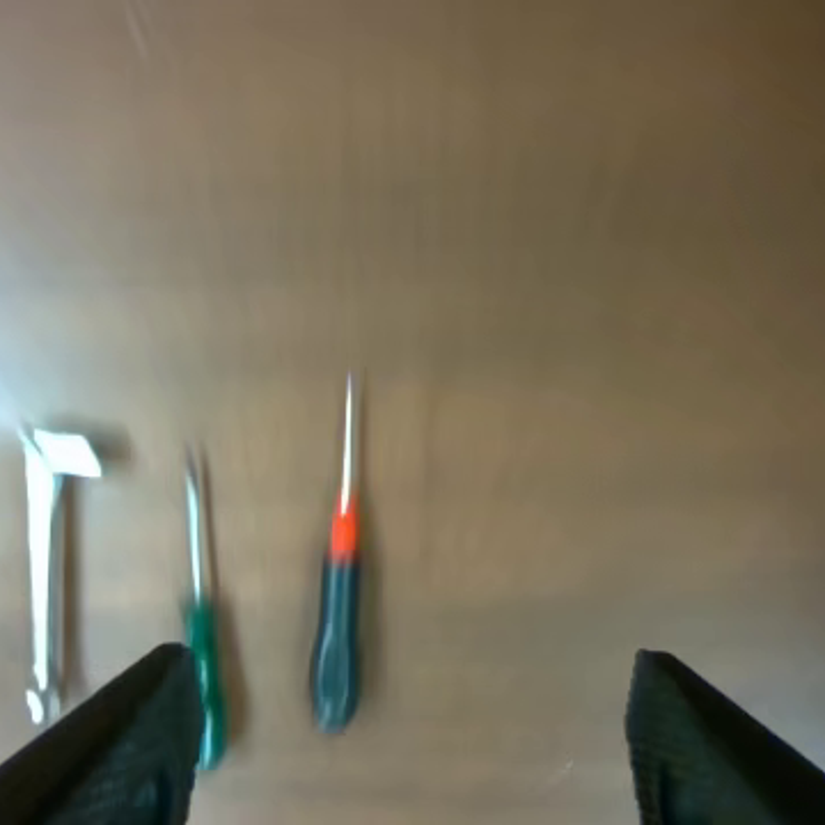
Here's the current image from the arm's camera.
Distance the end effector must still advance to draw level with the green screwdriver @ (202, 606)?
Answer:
~189 mm.
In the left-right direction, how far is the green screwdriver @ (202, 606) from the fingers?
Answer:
93 mm to the left.
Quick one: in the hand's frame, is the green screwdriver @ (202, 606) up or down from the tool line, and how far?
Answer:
143 mm down.
